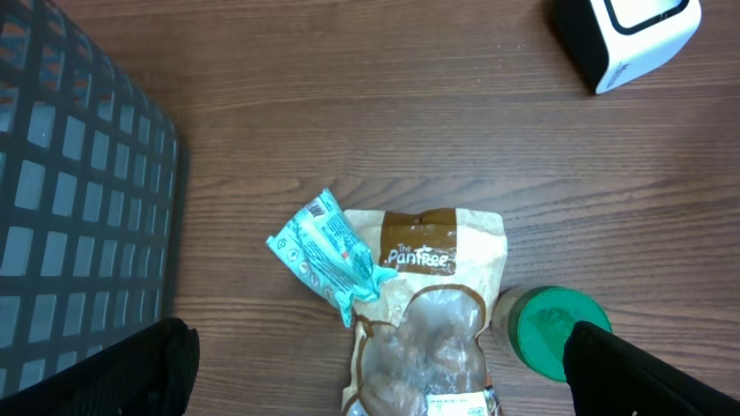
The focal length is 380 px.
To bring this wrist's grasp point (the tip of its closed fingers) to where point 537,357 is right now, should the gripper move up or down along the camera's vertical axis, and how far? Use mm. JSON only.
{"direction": "down", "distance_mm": 70}

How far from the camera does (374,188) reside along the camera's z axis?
0.381 m

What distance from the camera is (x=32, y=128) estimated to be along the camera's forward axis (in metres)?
0.205

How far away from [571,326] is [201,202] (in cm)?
35.7

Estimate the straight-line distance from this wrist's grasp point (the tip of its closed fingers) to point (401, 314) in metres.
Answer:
0.238

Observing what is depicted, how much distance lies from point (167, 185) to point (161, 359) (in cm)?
30.8

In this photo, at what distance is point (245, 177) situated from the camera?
1.298 ft

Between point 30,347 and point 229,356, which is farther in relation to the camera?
point 229,356

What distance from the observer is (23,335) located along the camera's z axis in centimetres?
20.1

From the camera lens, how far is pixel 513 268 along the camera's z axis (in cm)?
35.4

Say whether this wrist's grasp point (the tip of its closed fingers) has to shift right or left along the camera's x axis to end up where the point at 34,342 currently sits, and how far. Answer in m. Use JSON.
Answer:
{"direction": "left", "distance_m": 0.187}

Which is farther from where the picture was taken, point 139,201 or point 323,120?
point 323,120

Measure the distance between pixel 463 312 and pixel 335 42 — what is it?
1.032ft

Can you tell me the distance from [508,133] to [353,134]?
6.23 inches

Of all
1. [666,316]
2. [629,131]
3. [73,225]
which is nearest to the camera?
[73,225]

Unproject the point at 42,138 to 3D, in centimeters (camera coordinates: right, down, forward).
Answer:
(-18.7, -4.0, 21.1)

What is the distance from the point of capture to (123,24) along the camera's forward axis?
0.448 m

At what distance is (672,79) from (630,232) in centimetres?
16.7

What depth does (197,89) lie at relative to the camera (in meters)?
0.422

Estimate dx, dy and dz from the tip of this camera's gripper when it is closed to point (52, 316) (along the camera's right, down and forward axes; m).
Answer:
(-0.187, 0.029, 0.124)

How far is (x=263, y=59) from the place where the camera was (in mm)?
422

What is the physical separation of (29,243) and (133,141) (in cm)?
11.9

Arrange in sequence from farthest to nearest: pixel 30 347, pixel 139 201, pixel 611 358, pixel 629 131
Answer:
pixel 629 131, pixel 139 201, pixel 30 347, pixel 611 358

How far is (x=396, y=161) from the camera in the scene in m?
0.385

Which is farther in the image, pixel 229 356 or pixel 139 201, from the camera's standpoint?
pixel 229 356

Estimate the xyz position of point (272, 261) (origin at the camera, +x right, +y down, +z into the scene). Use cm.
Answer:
(-9.9, 5.3, 37.6)

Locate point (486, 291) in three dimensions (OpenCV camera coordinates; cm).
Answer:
(10.3, 7.4, 33.5)
